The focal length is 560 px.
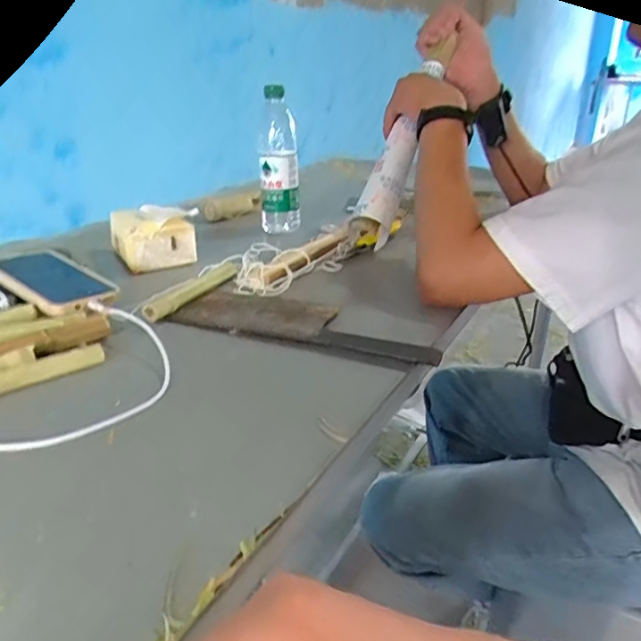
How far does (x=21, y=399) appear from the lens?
0.464 meters

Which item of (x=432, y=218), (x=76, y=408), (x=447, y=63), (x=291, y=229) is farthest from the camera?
(x=291, y=229)

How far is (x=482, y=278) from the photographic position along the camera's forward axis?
1.977 ft

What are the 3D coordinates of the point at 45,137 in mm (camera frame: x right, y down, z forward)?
(-648, -430, 1313)

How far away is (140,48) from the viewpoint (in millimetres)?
1884

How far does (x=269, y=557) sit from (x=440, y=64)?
76.4 cm

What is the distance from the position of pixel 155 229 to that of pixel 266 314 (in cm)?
24.9

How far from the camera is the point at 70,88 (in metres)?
1.964

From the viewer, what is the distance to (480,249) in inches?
23.41

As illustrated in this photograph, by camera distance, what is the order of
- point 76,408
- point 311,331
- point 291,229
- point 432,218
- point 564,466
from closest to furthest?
point 76,408 → point 311,331 → point 432,218 → point 564,466 → point 291,229

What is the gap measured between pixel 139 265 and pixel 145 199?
1.536 meters

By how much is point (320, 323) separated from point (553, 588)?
486mm

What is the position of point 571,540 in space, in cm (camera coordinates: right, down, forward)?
(31.3, 27.4, 69.4)

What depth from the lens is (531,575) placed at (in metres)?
0.730

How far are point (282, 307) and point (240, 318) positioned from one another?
51 millimetres

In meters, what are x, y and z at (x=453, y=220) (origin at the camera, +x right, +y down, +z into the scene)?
(0.144, -0.107, 0.601)

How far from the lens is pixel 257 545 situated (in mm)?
325

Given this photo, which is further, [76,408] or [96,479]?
[76,408]

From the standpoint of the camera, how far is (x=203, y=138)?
6.456ft

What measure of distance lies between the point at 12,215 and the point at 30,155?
0.152 m

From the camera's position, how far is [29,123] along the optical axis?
4.185 ft

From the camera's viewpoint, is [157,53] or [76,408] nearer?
[76,408]

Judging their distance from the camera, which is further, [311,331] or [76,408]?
[311,331]
